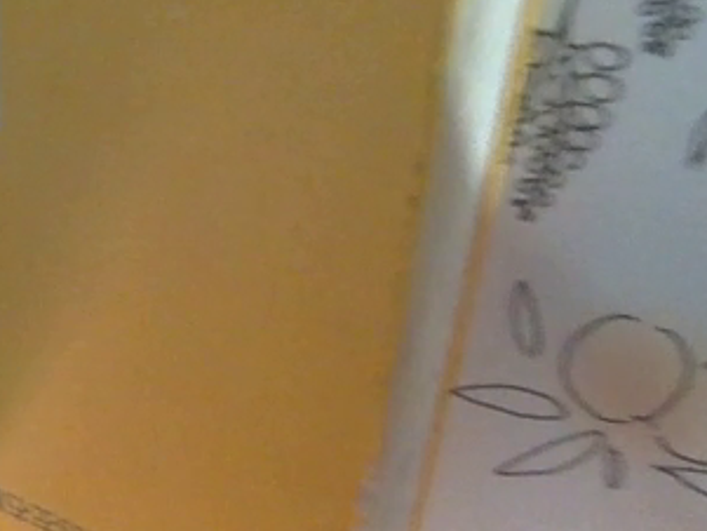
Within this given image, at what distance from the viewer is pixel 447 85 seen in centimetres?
6.9

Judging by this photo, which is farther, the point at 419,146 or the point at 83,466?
the point at 83,466

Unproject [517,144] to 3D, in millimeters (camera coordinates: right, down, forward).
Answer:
(13, -10, 79)

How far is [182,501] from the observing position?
8.9cm

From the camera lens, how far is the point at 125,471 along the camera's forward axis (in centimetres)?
9.0

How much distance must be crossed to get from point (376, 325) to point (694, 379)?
0.090 feet

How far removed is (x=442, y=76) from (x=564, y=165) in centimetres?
1.6

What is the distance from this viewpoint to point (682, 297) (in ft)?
0.258

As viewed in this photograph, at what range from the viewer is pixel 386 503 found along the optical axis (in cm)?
8.8

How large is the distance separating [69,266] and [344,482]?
0.032 metres

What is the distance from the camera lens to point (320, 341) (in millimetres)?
79

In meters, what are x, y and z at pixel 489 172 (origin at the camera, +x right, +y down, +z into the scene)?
(0.011, -0.008, 0.081)

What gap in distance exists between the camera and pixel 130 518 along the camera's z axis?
3.64 inches

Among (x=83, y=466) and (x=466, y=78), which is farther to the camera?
(x=83, y=466)

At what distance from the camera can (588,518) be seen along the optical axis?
0.289ft

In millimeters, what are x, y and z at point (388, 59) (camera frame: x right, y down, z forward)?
(2, -15, 69)

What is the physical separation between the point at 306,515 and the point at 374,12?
4.6 cm

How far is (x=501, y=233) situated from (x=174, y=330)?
1.19 inches

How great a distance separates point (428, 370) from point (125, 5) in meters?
0.041

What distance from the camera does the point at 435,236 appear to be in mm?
77
